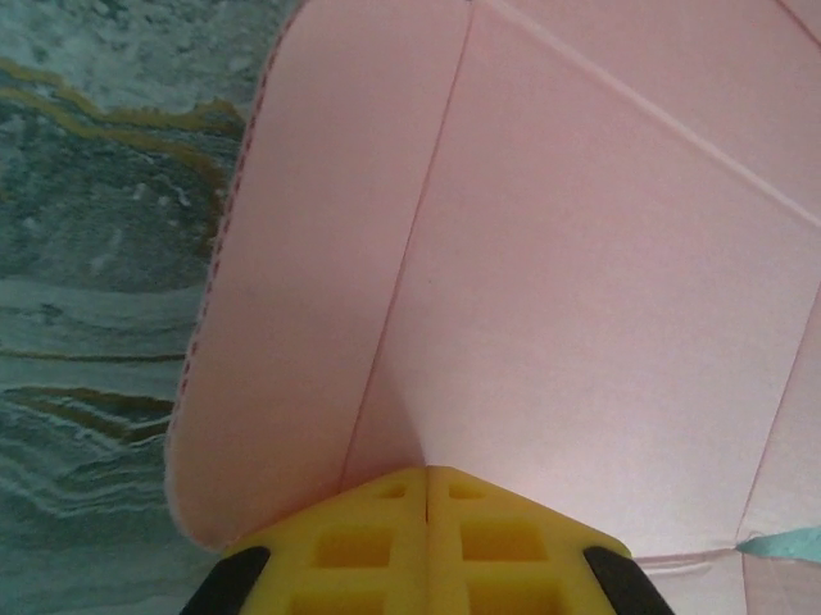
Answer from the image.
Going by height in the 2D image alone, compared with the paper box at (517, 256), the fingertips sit lower.
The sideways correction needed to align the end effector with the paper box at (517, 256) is 0.02m to the right.
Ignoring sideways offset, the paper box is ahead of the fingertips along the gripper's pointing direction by 0.02m.
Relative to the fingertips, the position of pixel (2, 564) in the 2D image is lower.
